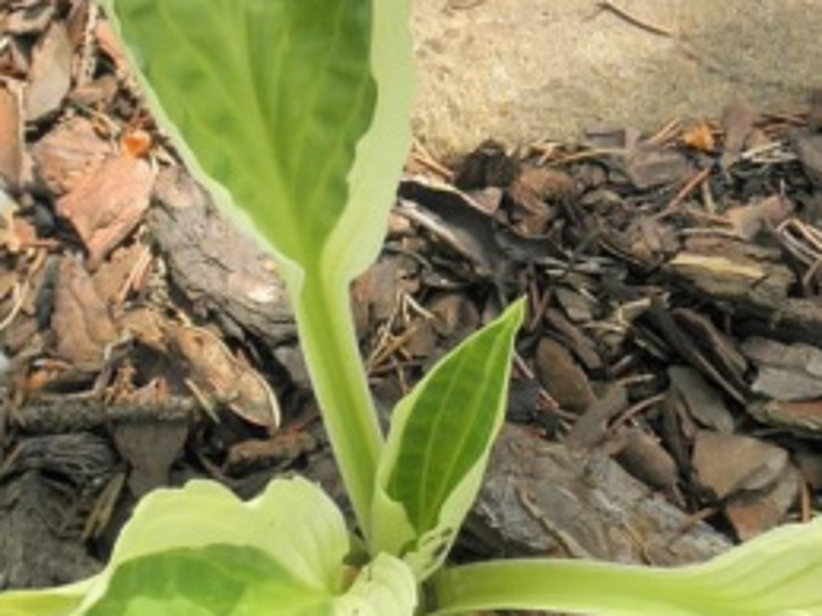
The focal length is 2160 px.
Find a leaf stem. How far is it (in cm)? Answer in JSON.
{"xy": [341, 385], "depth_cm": 46.1}
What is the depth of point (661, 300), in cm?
51.2
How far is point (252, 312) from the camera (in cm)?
50.7
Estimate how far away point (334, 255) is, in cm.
44.3
